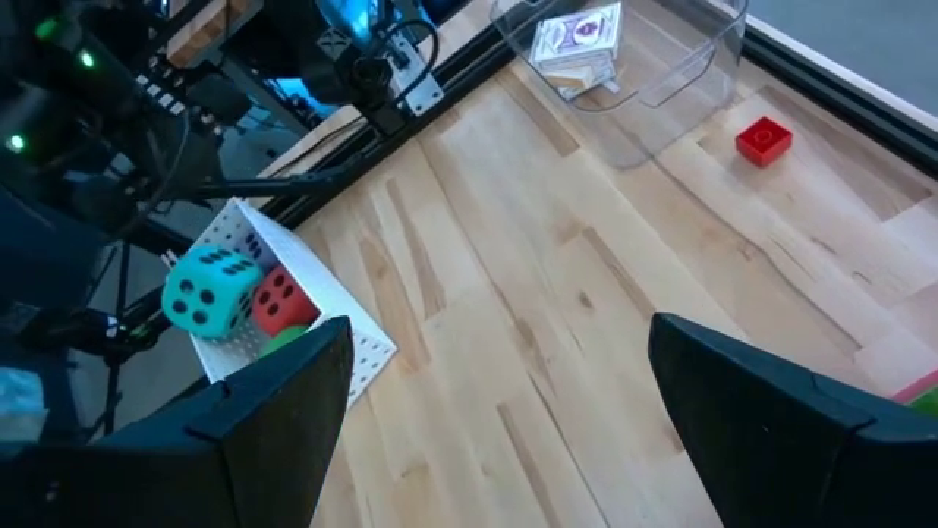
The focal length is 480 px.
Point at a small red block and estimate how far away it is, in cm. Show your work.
Position in the image: (764, 141)
Endpoints: (751, 128), (778, 156)
Span in the image = √((778 - 751)² + (156 - 128)²) = 39 px
Physical span ≈ 3.5 cm
Distance from the camera = focal length · physical span / span in the image = 480 · 3.5 / 39 = 43.1 cm
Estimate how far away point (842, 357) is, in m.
0.347
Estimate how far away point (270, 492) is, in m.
0.070
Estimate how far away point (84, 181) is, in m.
0.410
